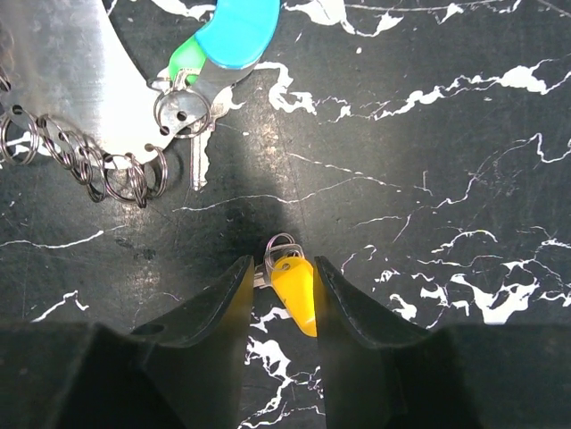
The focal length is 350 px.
Prompt: Tool tip moves 0.04 m along its heading. Still short of the metal plate at (66, 64) afterwards?
Response: yes

Prompt: In the approach direction, what's the distance between the fingertips and the yellow-orange key (m)?
Response: 0.010 m

Prompt: how much left or right till im lined up with the blue grip
I need it in m.
Response: left 0.020 m

Prompt: How far do I need to slide sideways to line up with the metal plate at (66, 64) (m)?
Response: left 0.089 m

Prompt: how much to nudge the hand left or right for the yellow-orange key
I need it in m.
Response: right 0.005 m

Prompt: How much does the wrist need to advance for the fingertips to be even with the blue grip (m)?
Response: 0.068 m

